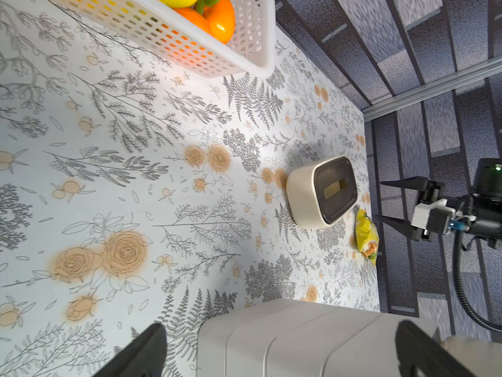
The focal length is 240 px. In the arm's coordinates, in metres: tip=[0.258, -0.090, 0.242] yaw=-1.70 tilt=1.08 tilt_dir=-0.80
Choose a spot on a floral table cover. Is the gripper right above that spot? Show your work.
Floral table cover: pixel (114, 166)
Spot straight below the gripper: (107, 298)
Error right in the image ≈ -0.017 m (as if seen from straight overhead; perspective puts the point's pixel right of the landing spot)
Error up in the image ≈ 0.125 m
Image right, in the arm's axes = (cos(yaw), sin(yaw)) = (cos(-1.70), sin(-1.70)) = (-0.129, -0.992)
Image up, in the arm's axes = (-sin(yaw), cos(yaw)) = (0.992, -0.129)
Move = error right × image right + error up × image up = -0.017 × (-0.129, -0.992) + 0.125 × (0.992, -0.129) = (0.126, 0.001) m
New position = tip + move = (0.258, -0.090) + (0.126, 0.001) = (0.384, -0.089) m
Distance to move = √(0.126² + 0.001²) = 0.126 m
Lined up (within 0.02 m)? 0.126 ≥ 0.02, so no
